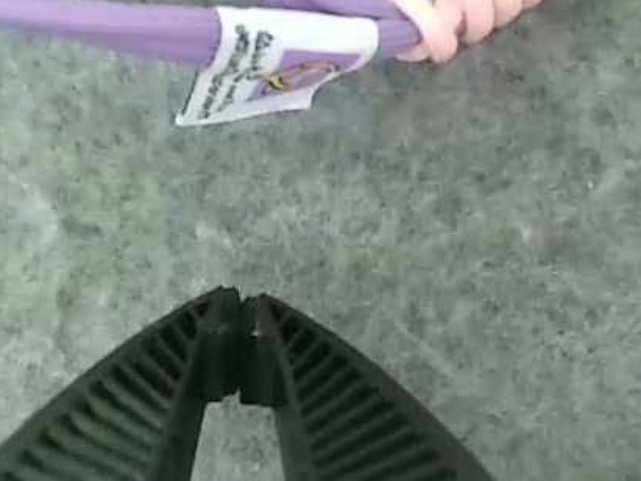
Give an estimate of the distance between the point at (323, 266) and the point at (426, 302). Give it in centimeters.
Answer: ~2.2 centimeters
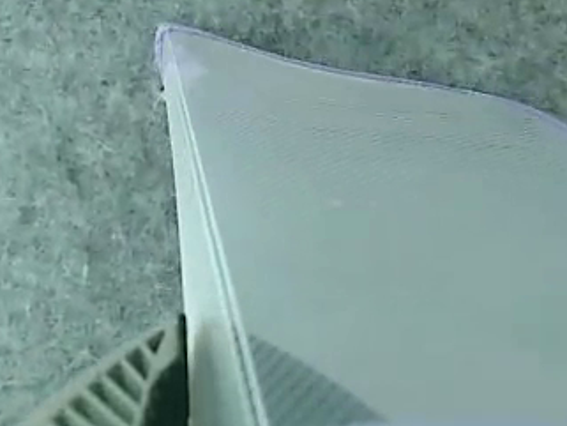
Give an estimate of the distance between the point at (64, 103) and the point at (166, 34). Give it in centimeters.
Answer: ~4.1 centimeters
